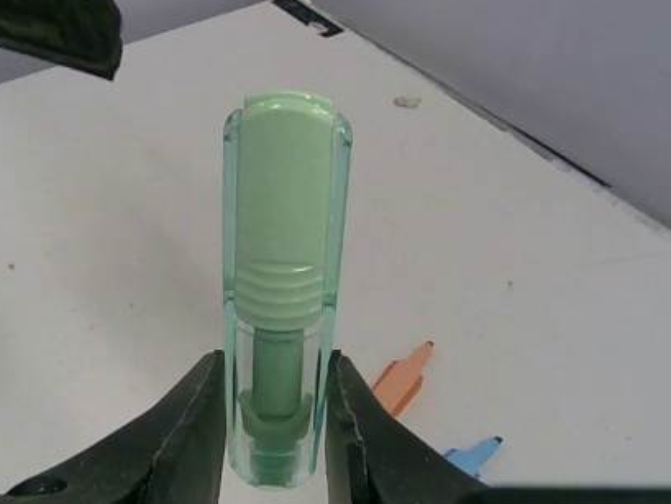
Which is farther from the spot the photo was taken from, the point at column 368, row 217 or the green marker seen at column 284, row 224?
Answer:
Farther: the point at column 368, row 217
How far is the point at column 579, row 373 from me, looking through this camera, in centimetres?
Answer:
Looks like 49.1 cm.
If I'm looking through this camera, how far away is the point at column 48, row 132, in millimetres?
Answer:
Close to 622 mm.
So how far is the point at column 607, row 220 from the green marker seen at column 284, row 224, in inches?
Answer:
The distance is about 22.0 in.
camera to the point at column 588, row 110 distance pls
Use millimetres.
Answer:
I'd say 671 mm.
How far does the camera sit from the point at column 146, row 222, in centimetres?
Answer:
Maybe 55.1 cm.
